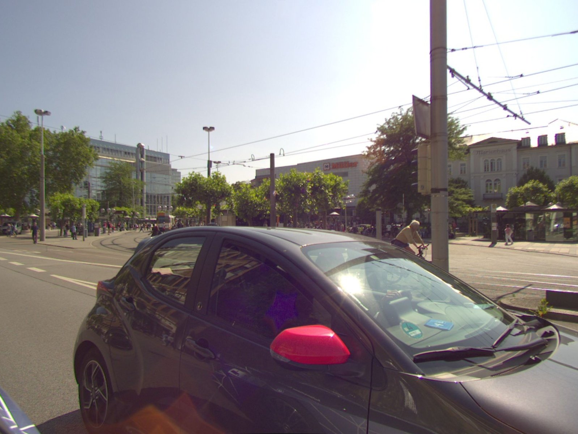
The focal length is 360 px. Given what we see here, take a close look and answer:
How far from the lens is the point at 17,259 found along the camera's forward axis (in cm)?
1583

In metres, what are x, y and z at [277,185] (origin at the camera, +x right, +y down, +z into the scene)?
(-0.76, -2.10, 24.53)

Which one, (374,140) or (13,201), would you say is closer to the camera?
(374,140)

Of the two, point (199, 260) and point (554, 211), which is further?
point (554, 211)

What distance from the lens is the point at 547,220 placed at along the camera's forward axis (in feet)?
106

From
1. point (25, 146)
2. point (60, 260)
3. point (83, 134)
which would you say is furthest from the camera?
point (83, 134)

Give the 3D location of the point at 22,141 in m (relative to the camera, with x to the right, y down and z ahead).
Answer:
(-36.86, -10.07, 49.22)

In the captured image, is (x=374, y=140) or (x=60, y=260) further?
(x=374, y=140)

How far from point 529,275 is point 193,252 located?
53.8 ft

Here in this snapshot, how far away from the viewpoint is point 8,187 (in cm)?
4840

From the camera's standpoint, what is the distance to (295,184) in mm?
22314

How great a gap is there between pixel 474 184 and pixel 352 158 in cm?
2424

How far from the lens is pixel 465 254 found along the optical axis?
61.6ft

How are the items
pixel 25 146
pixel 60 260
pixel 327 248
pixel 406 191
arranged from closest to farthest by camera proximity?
pixel 60 260
pixel 327 248
pixel 406 191
pixel 25 146

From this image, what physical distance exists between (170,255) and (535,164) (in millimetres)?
63300

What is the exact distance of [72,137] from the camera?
176 feet

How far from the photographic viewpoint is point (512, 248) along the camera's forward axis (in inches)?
980

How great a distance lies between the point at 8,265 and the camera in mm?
13504

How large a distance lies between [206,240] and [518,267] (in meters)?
26.5

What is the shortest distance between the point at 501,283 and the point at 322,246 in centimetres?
1585

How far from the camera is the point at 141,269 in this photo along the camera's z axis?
40.4ft

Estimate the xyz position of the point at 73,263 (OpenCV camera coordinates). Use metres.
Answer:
(-8.51, 1.78, 14.08)

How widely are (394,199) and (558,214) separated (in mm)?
15333
